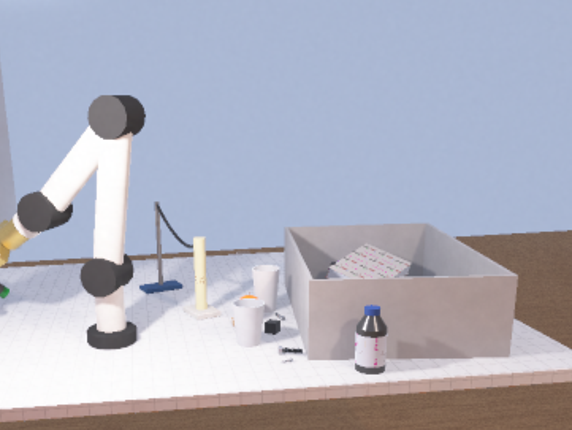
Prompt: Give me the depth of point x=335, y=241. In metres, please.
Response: 1.9 metres.

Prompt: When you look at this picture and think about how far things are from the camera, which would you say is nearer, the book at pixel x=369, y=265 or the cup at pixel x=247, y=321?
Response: The cup.

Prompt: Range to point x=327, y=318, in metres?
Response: 1.3 metres.

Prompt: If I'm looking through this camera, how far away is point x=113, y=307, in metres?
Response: 1.4 metres.

